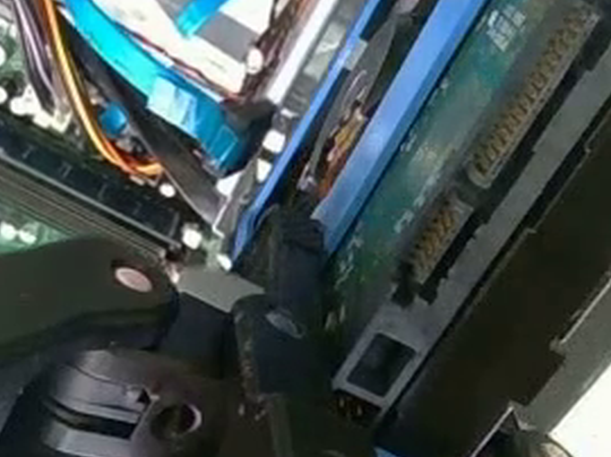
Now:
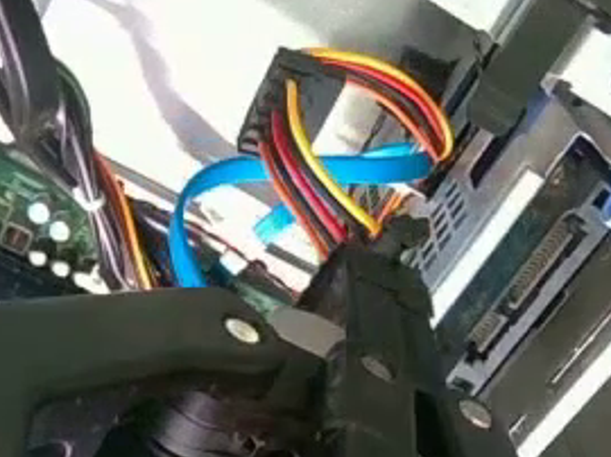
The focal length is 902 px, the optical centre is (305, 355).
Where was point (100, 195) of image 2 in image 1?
out of view
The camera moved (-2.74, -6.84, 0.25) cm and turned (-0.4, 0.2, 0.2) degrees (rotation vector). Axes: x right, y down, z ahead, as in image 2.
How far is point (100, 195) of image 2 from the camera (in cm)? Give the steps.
Same point in image 1: out of view, so can't triangulate
Estimated depth ~ 27.1 cm
